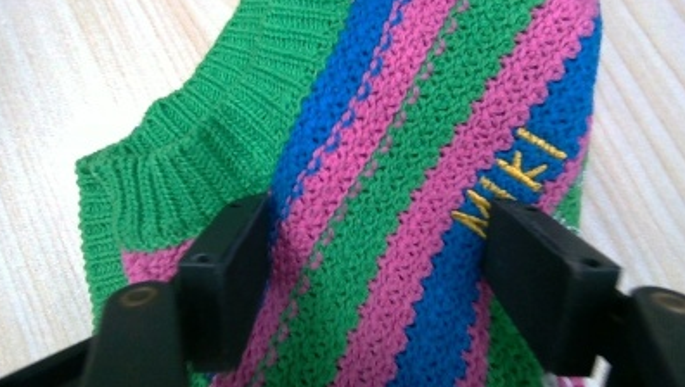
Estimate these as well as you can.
Camera distance of the knit seen at <390, 159> (cm)? Leave out the unit.
8.5
Camera distance of point <447, 353> (cm)? Leave out the unit.
7.9
Camera distance of point <16, 158> (cm)? Leave out the unit.
11.3
